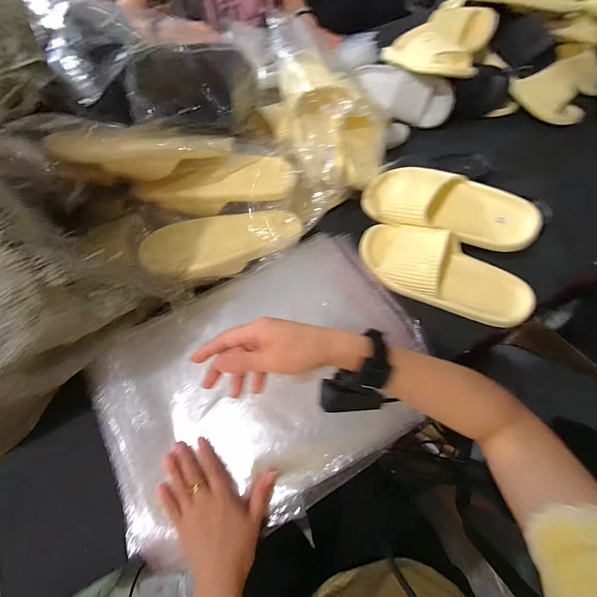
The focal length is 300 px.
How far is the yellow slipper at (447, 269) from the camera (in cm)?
47.3
